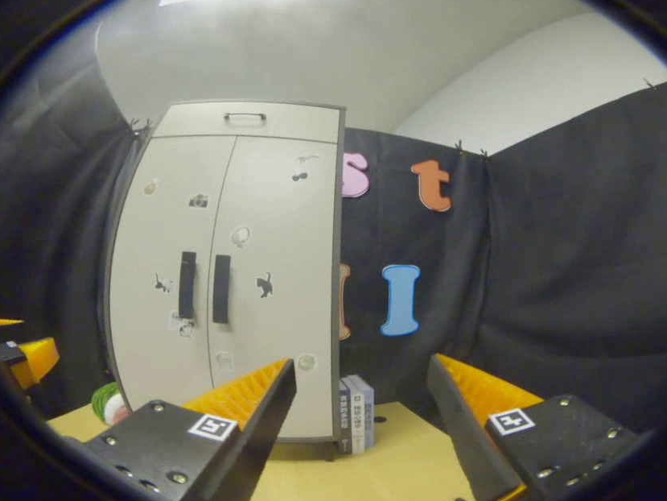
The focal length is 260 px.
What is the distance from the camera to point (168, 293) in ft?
1.58

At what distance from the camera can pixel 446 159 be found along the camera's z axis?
3.390 feet

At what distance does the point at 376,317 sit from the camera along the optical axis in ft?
3.11

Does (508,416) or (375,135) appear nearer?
(508,416)

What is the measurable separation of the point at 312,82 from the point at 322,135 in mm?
1836

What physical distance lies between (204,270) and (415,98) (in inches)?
97.13

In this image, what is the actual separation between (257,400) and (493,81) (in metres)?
2.02

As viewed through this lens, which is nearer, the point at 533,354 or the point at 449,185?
the point at 533,354

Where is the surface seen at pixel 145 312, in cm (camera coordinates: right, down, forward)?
(-43.3, 15.4, 45.2)

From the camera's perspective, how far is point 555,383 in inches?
19.75

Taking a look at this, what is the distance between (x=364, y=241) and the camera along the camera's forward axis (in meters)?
0.97

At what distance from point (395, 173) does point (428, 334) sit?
0.77m

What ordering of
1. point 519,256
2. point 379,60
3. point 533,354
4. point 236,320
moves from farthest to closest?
point 379,60
point 519,256
point 533,354
point 236,320

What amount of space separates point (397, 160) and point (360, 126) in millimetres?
1881

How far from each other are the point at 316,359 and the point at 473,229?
2.788 feet

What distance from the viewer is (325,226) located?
0.55 m

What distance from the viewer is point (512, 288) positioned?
0.79m

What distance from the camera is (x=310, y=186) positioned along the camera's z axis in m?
0.56

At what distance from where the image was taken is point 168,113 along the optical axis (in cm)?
50.8

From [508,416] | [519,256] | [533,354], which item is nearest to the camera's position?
[508,416]

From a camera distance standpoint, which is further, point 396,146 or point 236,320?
point 396,146

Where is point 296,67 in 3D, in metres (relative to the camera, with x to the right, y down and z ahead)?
(-0.359, -1.710, 1.596)

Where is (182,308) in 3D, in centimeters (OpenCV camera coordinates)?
(-30.0, 12.7, 43.0)
